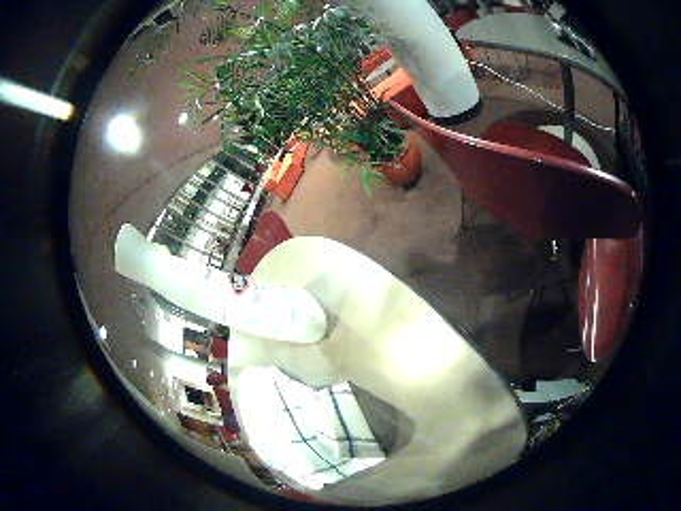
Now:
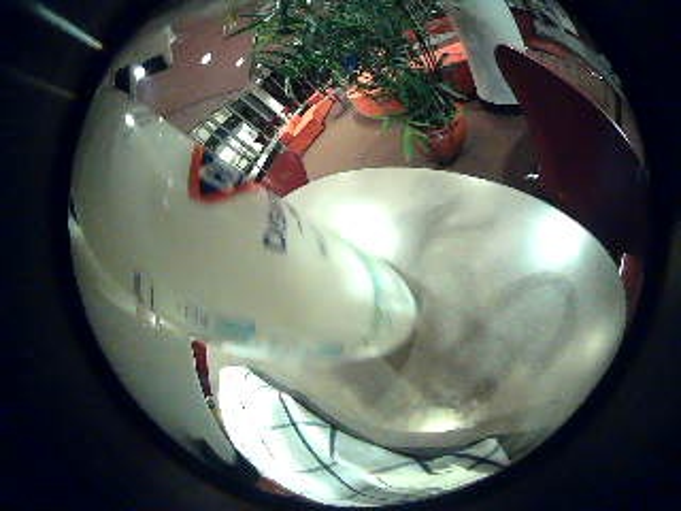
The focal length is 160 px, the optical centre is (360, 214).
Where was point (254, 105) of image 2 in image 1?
[235, 155]
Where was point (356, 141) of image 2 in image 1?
[333, 180]
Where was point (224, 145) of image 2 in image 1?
[213, 198]
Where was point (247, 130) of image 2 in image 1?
[233, 180]
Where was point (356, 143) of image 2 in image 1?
[333, 182]
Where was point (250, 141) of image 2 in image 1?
[237, 191]
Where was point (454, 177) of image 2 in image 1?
[326, 244]
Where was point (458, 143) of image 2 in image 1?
[415, 166]
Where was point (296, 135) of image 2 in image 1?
[279, 181]
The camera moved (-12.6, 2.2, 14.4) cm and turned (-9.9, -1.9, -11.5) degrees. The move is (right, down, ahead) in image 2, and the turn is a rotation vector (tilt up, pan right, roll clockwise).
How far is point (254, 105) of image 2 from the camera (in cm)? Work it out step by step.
In image 1: (235, 155)
Lens distortion: too large to triangulate
Depth by eye ~ 451.9 cm
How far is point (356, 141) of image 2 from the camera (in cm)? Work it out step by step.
In image 1: (333, 180)
Lens distortion: small
Corrected for the turn = (333, 180) rotated by (9.9, 1.9, 11.5) degrees = (348, 146)
Disparity in x = 348 - 356 = -8 px, too small to triangulate
Depth by eye ~ 208.2 cm
